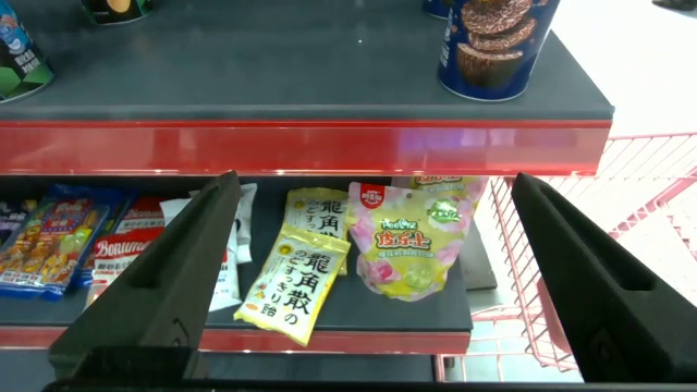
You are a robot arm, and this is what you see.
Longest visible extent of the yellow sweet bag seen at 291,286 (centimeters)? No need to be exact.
18
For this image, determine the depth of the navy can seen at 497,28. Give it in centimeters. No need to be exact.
21
